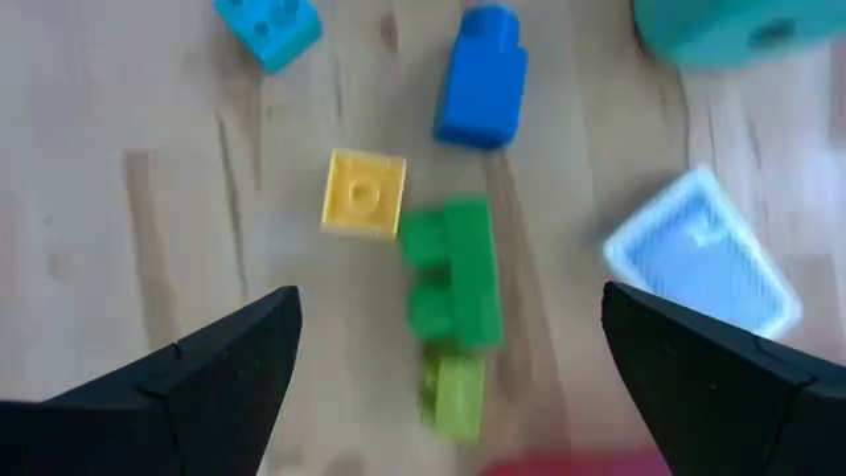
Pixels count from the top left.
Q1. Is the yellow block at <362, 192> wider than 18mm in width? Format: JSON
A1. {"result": true}

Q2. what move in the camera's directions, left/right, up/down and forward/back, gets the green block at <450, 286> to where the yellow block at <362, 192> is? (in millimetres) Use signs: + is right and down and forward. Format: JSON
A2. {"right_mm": -37, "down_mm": -40, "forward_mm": 0}

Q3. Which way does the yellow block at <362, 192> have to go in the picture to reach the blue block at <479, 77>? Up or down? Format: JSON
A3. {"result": "up"}

